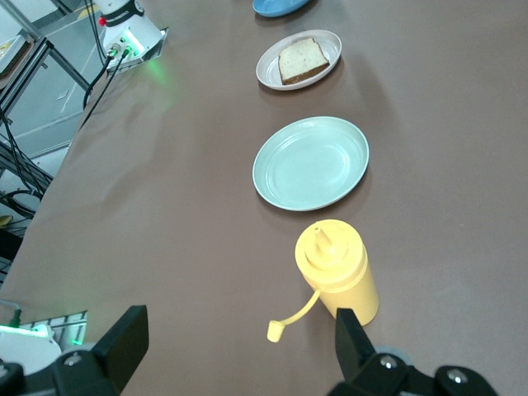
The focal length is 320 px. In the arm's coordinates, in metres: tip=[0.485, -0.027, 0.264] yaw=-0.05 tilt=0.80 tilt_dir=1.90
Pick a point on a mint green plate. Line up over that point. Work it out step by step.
Mint green plate: pixel (311, 162)
Spot straight below the gripper: (284, 339)
Offset right in the image: about 0.001 m
Offset up in the image: about 0.324 m
Image right, in the arm's axes = (cos(yaw), sin(yaw)) = (cos(-0.05), sin(-0.05)) = (0.999, -0.050)
Image up, in the arm's axes = (-sin(yaw), cos(yaw)) = (0.050, 0.999)
Move = offset right * image right + offset up * image up = 0.001 * (0.999, -0.050) + 0.324 * (0.050, 0.999) = (0.017, 0.324) m
Target = tip + move = (0.485, -0.027) + (0.017, 0.324) = (0.502, 0.297) m
Distance to move = sqrt(0.017^2 + 0.324^2) = 0.324 m
Lined up before moving (within 0.02 m)? 0.324 >= 0.02, so no
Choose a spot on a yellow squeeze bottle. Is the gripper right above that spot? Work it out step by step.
Yellow squeeze bottle: pixel (339, 272)
Spot straight below the gripper: (284, 339)
Offset right in the image: about 0.037 m
Offset up in the image: about 0.059 m
Image right, in the arm's axes = (cos(yaw), sin(yaw)) = (cos(-0.05), sin(-0.05)) = (0.999, -0.050)
Image up, in the arm's axes = (-sin(yaw), cos(yaw)) = (0.050, 0.999)
Move = offset right * image right + offset up * image up = 0.037 * (0.999, -0.050) + 0.059 * (0.050, 0.999) = (0.040, 0.057) m
Target = tip + move = (0.485, -0.027) + (0.040, 0.057) = (0.525, 0.030) m
Distance to move = sqrt(0.040^2 + 0.057^2) = 0.070 m
Lined up (within 0.02 m)? 0.070 >= 0.02, so no
